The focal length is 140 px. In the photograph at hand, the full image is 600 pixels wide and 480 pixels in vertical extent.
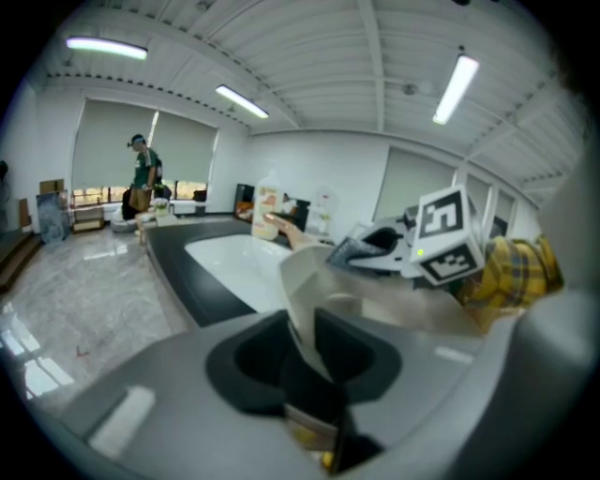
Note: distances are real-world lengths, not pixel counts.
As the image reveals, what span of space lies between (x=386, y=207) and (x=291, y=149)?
104.29 inches

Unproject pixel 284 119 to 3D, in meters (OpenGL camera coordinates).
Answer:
(-0.403, 2.932, -2.832)

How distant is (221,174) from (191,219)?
4.949 feet

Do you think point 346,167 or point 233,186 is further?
point 233,186

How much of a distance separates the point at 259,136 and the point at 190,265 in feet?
14.917

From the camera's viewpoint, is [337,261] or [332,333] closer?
[332,333]

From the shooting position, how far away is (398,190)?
2500 mm

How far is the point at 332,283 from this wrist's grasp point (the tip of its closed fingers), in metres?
0.175

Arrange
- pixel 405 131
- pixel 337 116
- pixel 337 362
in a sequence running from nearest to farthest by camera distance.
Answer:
1. pixel 337 362
2. pixel 405 131
3. pixel 337 116

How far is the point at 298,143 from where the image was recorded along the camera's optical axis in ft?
10.212

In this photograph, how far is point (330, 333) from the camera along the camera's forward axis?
0.084 metres

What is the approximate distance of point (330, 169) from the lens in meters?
2.930

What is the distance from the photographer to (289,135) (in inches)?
124.72

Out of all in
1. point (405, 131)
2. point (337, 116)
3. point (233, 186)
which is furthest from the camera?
point (233, 186)

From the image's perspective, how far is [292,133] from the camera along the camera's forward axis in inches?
122.97

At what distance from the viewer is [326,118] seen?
2.567 metres

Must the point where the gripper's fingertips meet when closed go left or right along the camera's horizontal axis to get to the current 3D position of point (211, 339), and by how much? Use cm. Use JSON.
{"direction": "left", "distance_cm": 5.3}

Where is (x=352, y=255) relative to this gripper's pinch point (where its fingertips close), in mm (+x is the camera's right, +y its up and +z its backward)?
(79, 26, -119)

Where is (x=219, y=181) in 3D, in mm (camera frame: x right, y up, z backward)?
(-2266, 1623, -3474)

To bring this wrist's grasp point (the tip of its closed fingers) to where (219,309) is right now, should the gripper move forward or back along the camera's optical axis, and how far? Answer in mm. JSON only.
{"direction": "forward", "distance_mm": 85}

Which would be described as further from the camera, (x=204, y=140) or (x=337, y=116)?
(x=204, y=140)

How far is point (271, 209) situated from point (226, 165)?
4059 millimetres

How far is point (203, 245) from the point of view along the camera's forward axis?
1.340 ft

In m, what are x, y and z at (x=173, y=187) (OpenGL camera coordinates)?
(-3.104, 1.259, -2.652)

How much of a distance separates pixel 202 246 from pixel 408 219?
51.7cm

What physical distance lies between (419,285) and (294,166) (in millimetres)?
3613

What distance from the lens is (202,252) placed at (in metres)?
0.373
